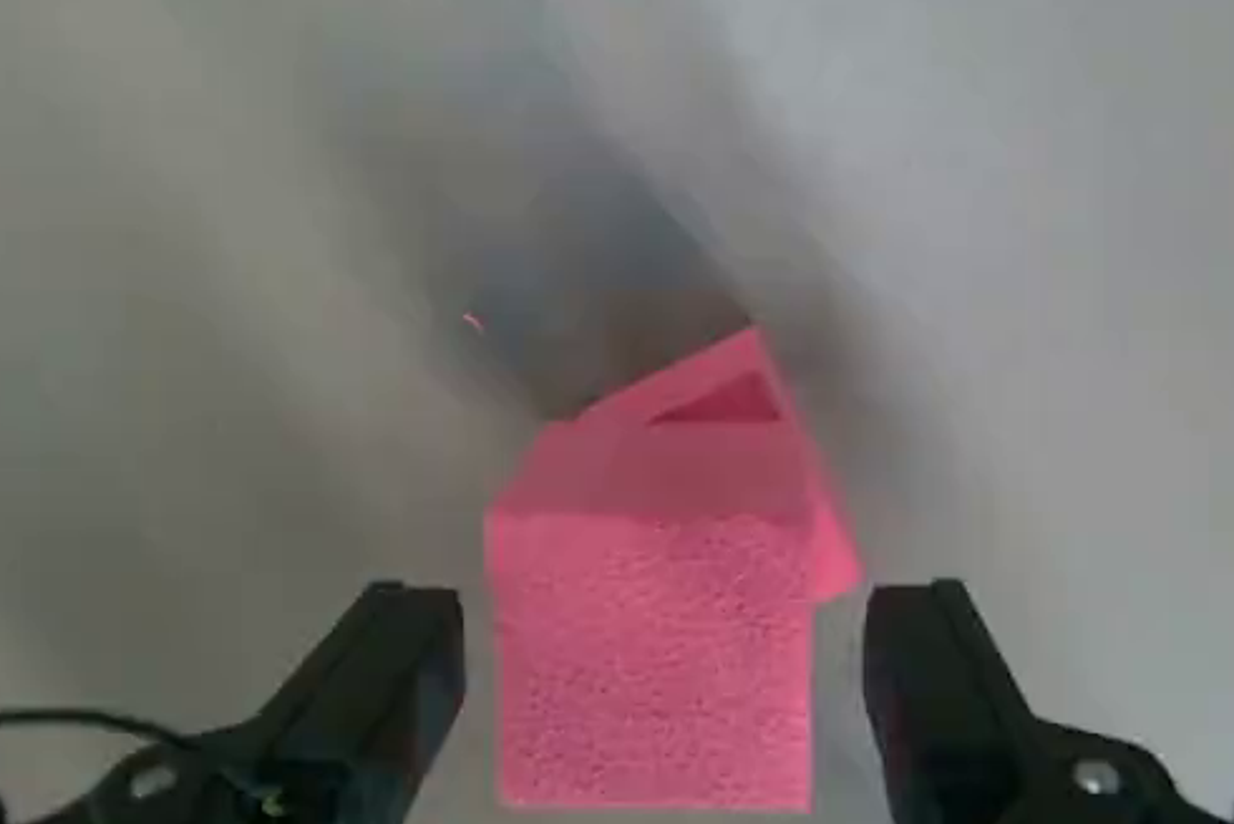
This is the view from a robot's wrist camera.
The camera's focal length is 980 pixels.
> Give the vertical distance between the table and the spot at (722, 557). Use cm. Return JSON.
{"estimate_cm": 12.1}
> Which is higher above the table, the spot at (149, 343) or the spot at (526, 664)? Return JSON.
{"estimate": "spot at (526, 664)"}
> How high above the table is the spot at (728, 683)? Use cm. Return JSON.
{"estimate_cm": 12.2}
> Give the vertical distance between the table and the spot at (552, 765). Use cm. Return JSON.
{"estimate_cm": 12.2}
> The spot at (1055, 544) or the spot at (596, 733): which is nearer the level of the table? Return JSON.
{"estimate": "spot at (1055, 544)"}
